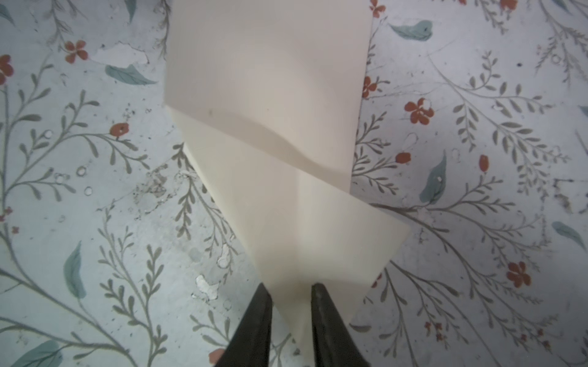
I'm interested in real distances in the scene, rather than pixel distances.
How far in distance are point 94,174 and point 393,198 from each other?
0.174 metres

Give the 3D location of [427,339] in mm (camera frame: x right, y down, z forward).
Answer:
(75, 84, 114)

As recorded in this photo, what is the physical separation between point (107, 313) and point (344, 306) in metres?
0.130

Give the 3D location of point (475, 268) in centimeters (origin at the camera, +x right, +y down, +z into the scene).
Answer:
(10.6, 4.9, 11.8)

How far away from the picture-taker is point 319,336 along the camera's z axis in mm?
71

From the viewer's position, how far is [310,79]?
12.3 centimetres

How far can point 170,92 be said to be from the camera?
0.123 meters

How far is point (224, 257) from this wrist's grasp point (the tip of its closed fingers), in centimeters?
4.4

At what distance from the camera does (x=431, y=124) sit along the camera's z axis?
0.125 meters

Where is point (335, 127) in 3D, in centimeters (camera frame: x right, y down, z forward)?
(2.6, -2.9, 12.2)

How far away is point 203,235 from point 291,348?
0.076 metres

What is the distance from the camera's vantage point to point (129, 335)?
11.1cm

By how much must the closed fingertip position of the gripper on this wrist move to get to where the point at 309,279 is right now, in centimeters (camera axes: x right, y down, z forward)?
(1.0, 0.2, 2.0)

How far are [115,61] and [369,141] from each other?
0.528 ft

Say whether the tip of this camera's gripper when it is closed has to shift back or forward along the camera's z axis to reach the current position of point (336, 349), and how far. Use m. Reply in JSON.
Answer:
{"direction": "back", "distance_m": 0.034}

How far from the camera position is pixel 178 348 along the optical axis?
0.364 ft

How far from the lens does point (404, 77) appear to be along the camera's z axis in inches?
5.02

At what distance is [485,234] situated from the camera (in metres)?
0.120

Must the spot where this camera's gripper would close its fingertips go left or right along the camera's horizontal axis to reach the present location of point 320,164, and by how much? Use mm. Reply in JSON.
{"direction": "right", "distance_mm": 17}

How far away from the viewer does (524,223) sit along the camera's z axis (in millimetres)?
121

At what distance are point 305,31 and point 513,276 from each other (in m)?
0.183

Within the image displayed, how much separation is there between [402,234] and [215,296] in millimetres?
111
